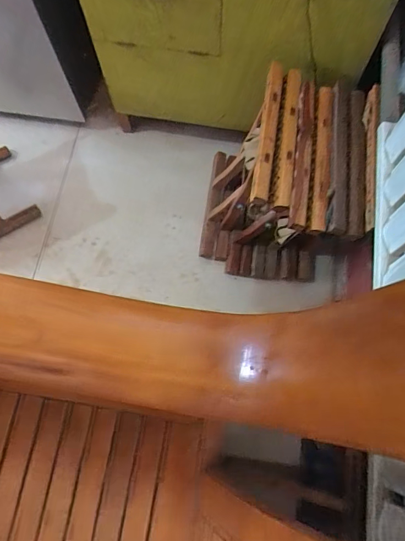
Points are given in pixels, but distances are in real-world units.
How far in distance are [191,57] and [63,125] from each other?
514 mm

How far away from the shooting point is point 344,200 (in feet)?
2.541

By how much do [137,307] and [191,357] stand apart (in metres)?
0.092

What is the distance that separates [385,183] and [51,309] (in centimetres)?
59.6

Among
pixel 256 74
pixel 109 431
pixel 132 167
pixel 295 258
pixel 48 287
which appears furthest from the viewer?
pixel 132 167

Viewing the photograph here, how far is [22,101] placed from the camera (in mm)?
1235

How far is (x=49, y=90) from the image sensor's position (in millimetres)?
1140

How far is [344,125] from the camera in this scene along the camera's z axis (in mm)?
853

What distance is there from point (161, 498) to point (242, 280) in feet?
1.967

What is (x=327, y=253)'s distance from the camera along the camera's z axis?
3.511 feet

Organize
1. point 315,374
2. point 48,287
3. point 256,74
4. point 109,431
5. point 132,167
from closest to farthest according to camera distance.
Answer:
1. point 315,374
2. point 48,287
3. point 109,431
4. point 256,74
5. point 132,167

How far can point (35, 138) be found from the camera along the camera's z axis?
4.271ft

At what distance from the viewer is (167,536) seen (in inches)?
24.11

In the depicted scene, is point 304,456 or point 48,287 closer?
point 48,287

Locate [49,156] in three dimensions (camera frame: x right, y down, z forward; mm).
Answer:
(-479, -357, 1254)

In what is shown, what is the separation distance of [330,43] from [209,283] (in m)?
0.642

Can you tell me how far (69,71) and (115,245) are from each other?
466mm

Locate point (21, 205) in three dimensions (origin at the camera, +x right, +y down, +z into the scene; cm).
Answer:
(-54.3, -19.4, 120.1)

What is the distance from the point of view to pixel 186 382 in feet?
1.477

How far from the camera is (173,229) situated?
3.857 ft

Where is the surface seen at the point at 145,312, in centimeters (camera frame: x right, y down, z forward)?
(-6.8, 5.0, 48.1)

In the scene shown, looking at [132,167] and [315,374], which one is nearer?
[315,374]
